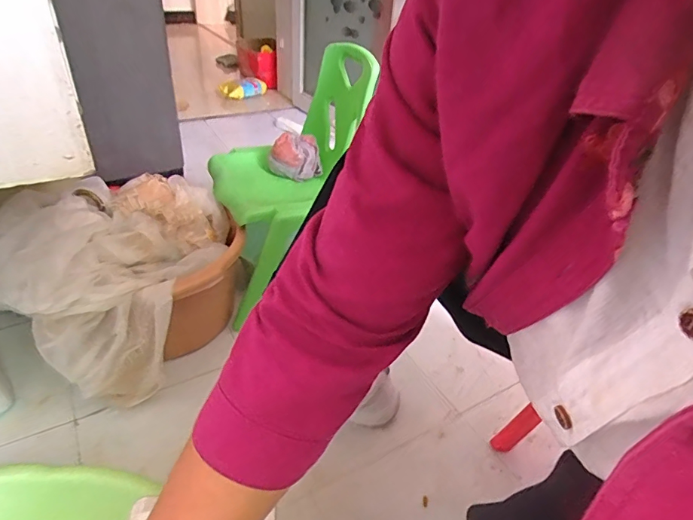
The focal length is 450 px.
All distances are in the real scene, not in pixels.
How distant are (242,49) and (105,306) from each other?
6.593 ft

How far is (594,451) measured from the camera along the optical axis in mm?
233

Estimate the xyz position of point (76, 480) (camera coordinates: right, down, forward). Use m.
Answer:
(-0.302, 0.246, 0.506)

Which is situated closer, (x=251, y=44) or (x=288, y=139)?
(x=288, y=139)

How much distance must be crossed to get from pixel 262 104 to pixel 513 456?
186.4 cm

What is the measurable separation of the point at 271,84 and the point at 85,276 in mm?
1729

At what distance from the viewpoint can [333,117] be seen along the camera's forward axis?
41.06 inches

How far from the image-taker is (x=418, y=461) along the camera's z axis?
752 mm

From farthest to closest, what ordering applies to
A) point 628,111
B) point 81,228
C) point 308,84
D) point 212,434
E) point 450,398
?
point 308,84 → point 450,398 → point 81,228 → point 212,434 → point 628,111

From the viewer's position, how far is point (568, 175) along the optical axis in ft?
0.647

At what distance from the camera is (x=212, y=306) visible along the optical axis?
3.129 ft

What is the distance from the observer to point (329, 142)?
105.2 centimetres

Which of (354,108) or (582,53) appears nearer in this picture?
(582,53)

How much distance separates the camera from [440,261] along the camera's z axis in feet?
0.904

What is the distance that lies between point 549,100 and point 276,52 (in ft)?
7.332

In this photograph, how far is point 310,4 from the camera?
1817mm

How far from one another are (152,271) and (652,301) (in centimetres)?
73.9

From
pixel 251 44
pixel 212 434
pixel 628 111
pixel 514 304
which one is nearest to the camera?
pixel 628 111

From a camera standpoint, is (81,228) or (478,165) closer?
(478,165)

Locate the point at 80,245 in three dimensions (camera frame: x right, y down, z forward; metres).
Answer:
(-0.421, -0.023, 0.716)

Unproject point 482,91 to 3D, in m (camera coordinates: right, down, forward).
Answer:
(0.056, -0.070, 0.188)

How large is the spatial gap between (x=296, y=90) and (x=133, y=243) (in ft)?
4.958

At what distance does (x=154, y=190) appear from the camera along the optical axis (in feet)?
2.917
